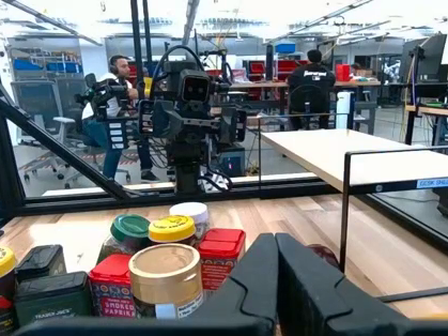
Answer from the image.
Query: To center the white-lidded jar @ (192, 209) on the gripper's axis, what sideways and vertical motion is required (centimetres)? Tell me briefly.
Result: You'd move 7.2 centimeters left and 11.4 centimeters down.
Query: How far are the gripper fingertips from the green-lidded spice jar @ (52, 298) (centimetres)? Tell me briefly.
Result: That's about 28.0 centimeters.
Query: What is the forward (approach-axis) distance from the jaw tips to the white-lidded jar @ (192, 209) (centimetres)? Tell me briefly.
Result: The white-lidded jar @ (192, 209): 29.4 centimeters.
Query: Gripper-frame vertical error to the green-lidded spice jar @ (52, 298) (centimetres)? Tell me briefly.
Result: You'd move 14.2 centimeters down.
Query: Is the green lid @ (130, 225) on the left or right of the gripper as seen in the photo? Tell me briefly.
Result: Pretty sure it's left.
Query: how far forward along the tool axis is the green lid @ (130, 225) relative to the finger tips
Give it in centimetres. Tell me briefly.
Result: 24.5 centimeters in the pointing direction.
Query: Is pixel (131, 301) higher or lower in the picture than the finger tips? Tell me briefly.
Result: In the picture, pixel (131, 301) appears lower than the finger tips.
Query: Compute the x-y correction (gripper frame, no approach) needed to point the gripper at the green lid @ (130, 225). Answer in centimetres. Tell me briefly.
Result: You'd move 13.3 centimeters left and 11.2 centimeters down.
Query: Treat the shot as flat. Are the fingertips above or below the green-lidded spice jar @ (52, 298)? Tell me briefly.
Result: In the shot, the fingertips are above the green-lidded spice jar @ (52, 298).
